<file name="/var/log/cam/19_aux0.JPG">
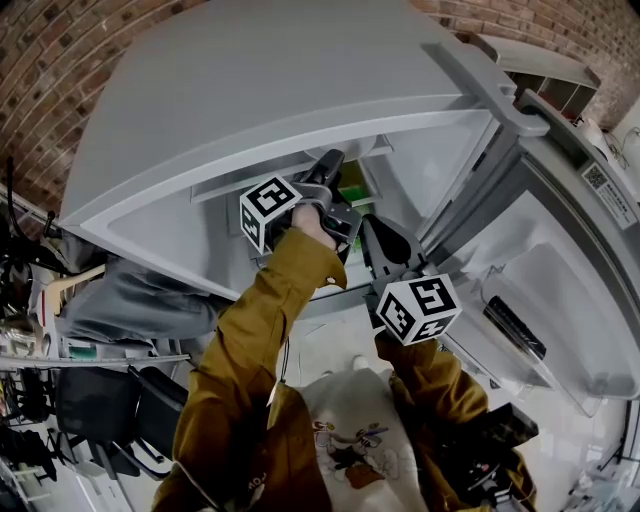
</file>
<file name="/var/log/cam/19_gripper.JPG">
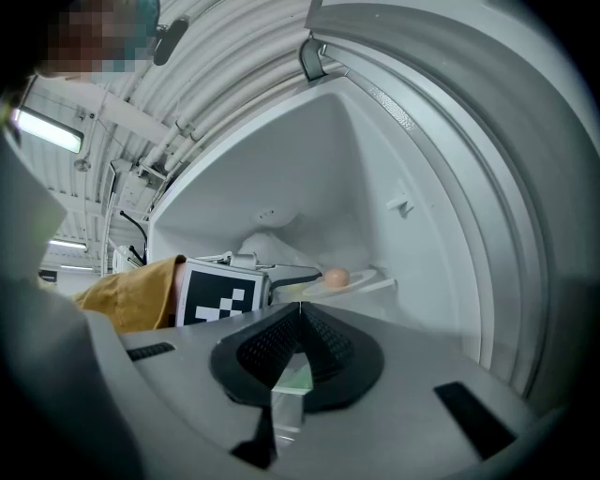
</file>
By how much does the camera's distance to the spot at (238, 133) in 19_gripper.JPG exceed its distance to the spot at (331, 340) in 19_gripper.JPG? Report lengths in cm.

Estimated 8.0 centimeters.

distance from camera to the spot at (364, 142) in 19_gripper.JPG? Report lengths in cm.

It's roughly 13.1 centimeters from the lens.

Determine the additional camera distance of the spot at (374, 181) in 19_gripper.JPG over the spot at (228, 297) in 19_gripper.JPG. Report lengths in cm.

Around 7.4 centimeters deeper.

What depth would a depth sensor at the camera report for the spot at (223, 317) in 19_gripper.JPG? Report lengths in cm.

Roughly 7.6 centimeters from the viewpoint.

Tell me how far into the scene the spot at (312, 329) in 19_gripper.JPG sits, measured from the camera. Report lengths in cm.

Looks like 8.7 centimeters.

